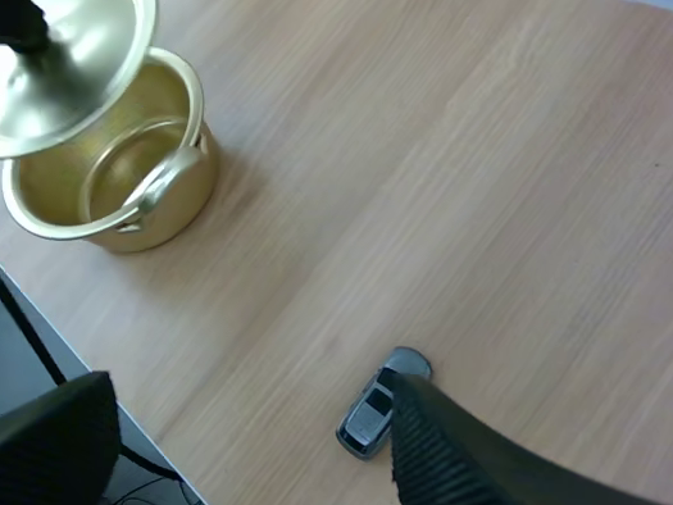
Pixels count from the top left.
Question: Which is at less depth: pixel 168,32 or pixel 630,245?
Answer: pixel 630,245

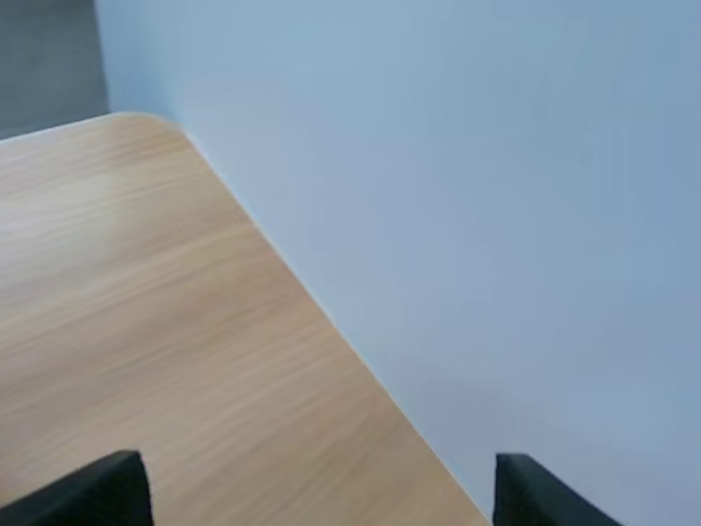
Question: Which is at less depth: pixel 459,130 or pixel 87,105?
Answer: pixel 459,130

